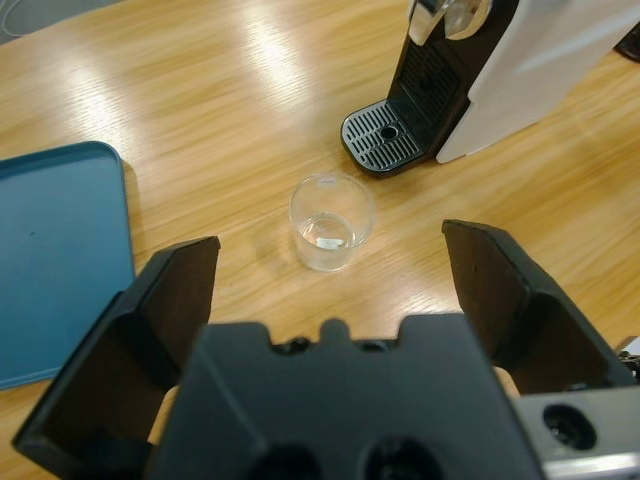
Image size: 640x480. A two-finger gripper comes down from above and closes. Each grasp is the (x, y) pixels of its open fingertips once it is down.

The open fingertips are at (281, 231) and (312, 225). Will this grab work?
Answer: Yes

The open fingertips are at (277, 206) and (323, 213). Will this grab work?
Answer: Yes

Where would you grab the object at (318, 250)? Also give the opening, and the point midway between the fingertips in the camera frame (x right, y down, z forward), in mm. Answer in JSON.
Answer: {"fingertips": [[281, 217], [364, 253]], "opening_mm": 88, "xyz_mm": [-4, -23, 288]}

